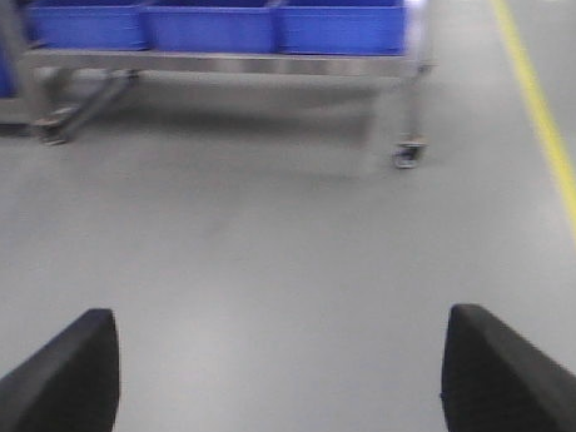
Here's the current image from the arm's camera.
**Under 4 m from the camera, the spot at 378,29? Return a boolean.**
true

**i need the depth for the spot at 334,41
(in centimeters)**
approx. 202.7 cm

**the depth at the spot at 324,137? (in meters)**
approx. 2.388 m

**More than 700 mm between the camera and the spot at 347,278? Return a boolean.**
true

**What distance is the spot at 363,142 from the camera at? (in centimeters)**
approx. 232.7 cm

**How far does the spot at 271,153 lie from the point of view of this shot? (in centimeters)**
approx. 231.0 cm

